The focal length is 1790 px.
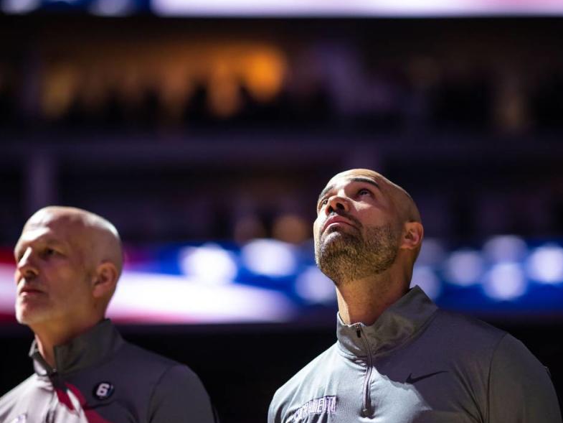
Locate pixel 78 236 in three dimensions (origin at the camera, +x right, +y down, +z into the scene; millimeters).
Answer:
(-622, 77, 5498)

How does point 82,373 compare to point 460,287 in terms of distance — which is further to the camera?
point 460,287

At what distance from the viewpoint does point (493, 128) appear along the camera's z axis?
36.9ft

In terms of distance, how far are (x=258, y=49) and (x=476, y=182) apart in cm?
185

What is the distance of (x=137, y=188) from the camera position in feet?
41.8

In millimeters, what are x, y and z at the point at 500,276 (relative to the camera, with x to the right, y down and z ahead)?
(1215, 359, 9965)

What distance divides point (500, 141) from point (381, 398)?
7.17 meters

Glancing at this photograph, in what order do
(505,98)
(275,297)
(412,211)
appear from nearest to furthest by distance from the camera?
(412,211) < (275,297) < (505,98)

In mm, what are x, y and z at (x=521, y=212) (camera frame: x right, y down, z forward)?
(1622, 10, 12115)

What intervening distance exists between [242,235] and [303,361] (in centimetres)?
99

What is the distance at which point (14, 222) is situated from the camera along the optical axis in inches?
489

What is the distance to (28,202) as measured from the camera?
37.4ft

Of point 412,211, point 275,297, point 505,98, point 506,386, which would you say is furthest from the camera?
point 505,98

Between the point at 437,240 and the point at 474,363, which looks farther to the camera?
the point at 437,240

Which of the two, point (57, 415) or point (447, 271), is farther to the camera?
point (447, 271)

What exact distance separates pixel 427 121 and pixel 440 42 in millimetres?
1981

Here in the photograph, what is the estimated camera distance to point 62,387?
5169 mm

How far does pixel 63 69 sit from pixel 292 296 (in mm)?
3699

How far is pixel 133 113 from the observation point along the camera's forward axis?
38.7 ft

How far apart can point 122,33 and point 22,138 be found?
1.88m

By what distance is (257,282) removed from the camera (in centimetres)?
995

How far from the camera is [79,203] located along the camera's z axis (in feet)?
41.7

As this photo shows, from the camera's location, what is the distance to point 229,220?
11.9 m
